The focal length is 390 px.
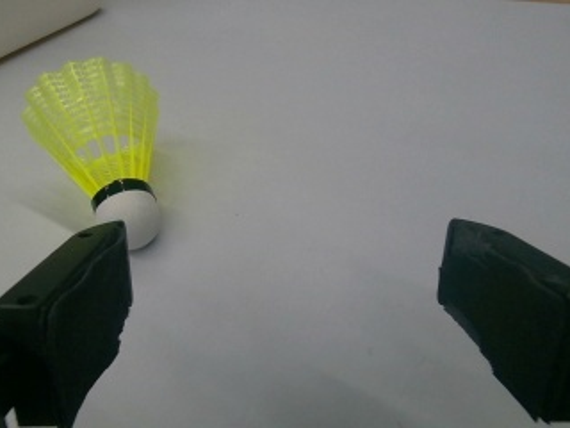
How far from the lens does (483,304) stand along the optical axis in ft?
0.275

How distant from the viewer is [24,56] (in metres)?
0.317

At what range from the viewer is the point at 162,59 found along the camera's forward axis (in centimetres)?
29.9

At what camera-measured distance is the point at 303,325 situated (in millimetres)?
142

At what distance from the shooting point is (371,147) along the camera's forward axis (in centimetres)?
21.2

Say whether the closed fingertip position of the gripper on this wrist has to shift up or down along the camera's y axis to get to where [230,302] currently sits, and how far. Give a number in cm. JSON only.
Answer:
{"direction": "down", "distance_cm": 2.8}

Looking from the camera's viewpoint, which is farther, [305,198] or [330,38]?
[330,38]

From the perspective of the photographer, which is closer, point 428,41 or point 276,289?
point 276,289

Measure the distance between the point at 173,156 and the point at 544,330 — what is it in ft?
0.611

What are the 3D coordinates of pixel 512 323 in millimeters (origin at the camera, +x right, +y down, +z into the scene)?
(42, 21, 76)

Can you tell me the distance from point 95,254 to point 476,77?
0.852ft

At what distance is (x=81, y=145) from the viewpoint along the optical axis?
160mm

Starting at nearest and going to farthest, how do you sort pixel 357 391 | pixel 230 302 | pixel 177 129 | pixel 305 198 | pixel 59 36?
pixel 357 391 < pixel 230 302 < pixel 305 198 < pixel 177 129 < pixel 59 36

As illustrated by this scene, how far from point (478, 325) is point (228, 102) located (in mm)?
205

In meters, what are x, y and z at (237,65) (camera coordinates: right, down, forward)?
(-0.035, -0.111, 0.285)

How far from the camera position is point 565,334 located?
0.217 ft

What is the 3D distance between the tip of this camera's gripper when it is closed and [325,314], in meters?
0.047

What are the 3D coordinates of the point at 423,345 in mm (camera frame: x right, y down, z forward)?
(47, 45, 136)

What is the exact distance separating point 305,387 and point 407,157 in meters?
0.128

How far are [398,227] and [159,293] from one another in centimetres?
10.5

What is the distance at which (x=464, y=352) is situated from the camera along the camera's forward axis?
0.135 m

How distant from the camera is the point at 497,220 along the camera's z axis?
17.5cm

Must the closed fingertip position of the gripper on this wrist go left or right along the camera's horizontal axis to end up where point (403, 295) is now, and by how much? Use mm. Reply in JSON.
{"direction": "right", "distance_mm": 45}

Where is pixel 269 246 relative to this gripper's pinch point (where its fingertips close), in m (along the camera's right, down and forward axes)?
(-0.006, 0.008, 0.054)

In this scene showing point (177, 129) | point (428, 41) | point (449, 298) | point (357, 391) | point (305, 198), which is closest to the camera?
point (449, 298)

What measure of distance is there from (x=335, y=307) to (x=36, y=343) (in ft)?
0.351

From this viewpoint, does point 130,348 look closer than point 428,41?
Yes
